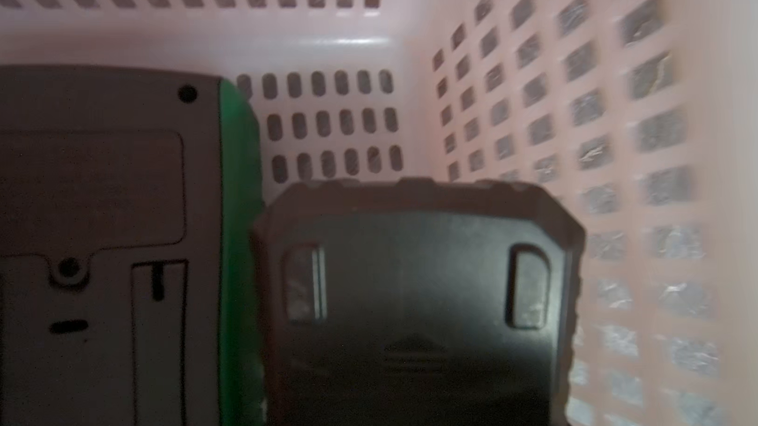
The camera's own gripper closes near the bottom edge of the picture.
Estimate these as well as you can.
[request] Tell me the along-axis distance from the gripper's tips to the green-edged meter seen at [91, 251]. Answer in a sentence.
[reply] The forward offset of the green-edged meter seen at [91, 251] from the gripper's fingertips along the approach axis is 1.2 centimeters.
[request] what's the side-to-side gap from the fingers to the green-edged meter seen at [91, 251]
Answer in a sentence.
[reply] The arm's lateral step to align the jaws with the green-edged meter seen at [91, 251] is 8.8 centimeters to the left.
